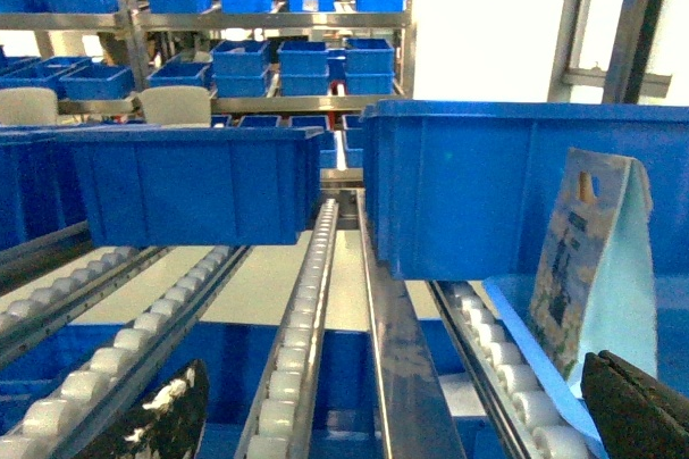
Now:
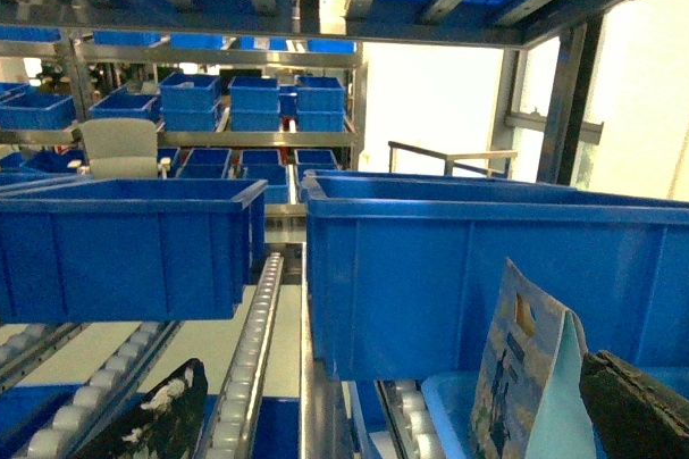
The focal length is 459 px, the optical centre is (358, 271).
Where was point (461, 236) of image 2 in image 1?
[523, 138]
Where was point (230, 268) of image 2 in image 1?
[294, 197]
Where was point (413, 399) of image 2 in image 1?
[472, 301]
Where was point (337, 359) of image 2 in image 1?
[401, 257]
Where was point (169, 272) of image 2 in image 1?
[239, 199]
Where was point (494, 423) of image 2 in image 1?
[554, 299]
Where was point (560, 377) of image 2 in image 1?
[622, 233]
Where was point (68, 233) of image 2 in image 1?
[150, 161]
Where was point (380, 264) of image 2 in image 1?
[444, 164]
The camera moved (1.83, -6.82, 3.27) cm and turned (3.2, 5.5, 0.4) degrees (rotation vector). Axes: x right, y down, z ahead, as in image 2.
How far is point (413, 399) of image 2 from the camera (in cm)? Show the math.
Same point in image 1: (472, 301)
Lens distortion: small
With the camera's turn undone = (472, 301) rotated by (-3.2, -5.5, -0.4) degrees = (427, 325)
Disparity in y = 325 - 399 = -74 px
Pixels from centre = 325 - 271 = 54 px
Depth = (focal length * move down - pixels from centre * move ahead) / disparity = (459 * (-6.82) - 54 * 3.27) / (-74) = (-3130.38 - 176.58) / (-74) = -3306.96 / (-74) = 44.7 cm
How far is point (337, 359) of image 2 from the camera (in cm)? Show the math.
Same point in image 1: (401, 257)
Lens distortion: small
With the camera's turn undone = (401, 257) rotated by (-3.2, -5.5, -0.4) degrees = (357, 283)
Disparity in y = 283 - 359 = -76 px
Pixels from centre = 283 - 271 = 12 px
Depth = (focal length * move down - pixels from centre * move ahead) / disparity = (459 * (-6.82) - 12 * 3.27) / (-76) = (-3130.38 - 39.24) / (-76) = -3169.62 / (-76) = 41.7 cm
